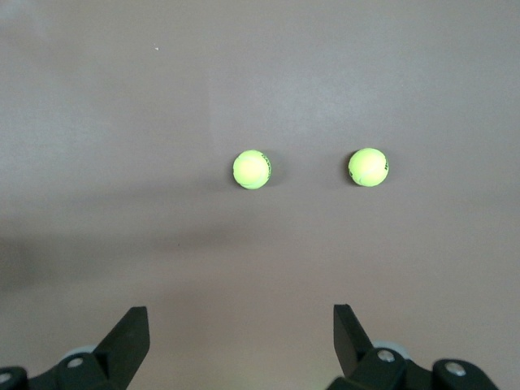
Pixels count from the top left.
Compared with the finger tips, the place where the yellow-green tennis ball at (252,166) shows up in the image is higher.
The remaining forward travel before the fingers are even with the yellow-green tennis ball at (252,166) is 0.374 meters.
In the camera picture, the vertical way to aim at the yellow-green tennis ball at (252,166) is up.
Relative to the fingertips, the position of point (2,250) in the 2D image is higher.
